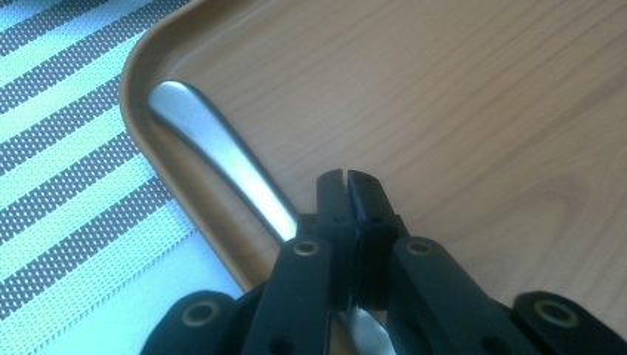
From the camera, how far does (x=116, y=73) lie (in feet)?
0.422

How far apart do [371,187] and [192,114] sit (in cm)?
7.3

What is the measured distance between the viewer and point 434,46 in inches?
5.23

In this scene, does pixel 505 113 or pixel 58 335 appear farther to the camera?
pixel 505 113

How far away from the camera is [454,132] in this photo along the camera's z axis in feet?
0.409

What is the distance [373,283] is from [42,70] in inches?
5.88

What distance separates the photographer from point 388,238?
7.8 cm

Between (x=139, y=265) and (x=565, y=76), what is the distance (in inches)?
7.15

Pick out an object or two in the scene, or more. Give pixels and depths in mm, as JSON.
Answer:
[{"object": "metal utensil", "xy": [215, 159], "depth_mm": 117}]

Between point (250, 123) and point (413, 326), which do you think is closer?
point (413, 326)

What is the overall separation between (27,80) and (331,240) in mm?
138

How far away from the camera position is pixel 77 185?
4.62 inches

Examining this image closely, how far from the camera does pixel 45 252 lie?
111mm

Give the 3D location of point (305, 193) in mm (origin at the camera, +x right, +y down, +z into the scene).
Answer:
(-3, 6, 117)

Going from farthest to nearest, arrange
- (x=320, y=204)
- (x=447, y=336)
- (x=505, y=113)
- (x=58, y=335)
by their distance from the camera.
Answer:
(x=505, y=113) → (x=58, y=335) → (x=320, y=204) → (x=447, y=336)

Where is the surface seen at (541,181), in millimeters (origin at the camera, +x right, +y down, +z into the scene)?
(87, 1, 121)

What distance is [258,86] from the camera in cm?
12.6

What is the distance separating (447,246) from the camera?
0.115 m
